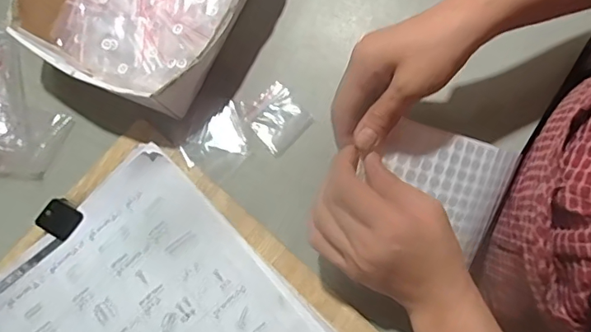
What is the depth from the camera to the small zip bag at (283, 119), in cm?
47.7
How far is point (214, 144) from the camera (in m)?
0.466
